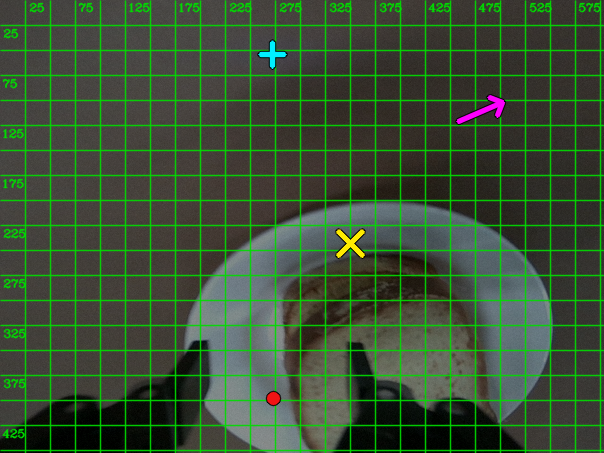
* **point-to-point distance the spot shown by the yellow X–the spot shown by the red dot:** 141 mm
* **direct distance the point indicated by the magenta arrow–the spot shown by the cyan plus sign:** 123 mm
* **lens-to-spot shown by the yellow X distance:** 215 mm
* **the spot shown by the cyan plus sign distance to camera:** 184 mm
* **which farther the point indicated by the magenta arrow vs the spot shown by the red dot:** The spot shown by the red dot
